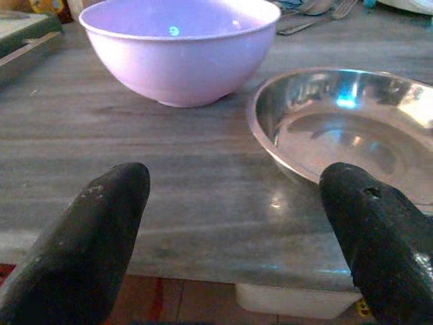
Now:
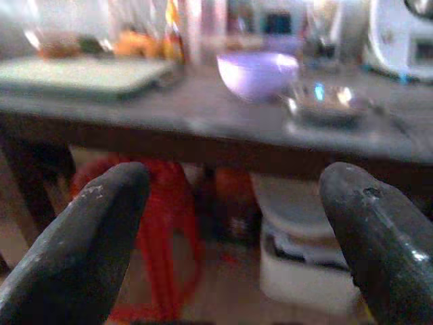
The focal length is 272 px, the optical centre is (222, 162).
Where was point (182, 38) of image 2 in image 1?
out of view
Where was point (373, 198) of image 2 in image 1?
on the gripper
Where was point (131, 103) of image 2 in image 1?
out of view
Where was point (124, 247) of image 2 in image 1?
on the gripper
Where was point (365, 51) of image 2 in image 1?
out of view
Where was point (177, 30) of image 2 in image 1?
out of view
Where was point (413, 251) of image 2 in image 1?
on the gripper
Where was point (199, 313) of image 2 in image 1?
out of view
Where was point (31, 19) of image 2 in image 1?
out of view
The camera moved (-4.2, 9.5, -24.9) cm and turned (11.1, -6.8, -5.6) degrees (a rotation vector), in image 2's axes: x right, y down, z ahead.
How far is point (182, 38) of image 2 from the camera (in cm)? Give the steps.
Match in image 1: out of view, so can't triangulate
Estimated depth: about 64.5 cm
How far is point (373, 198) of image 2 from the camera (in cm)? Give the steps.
Match in image 1: it moves with the camera, so can't triangulate
Estimated depth: about 7.1 cm
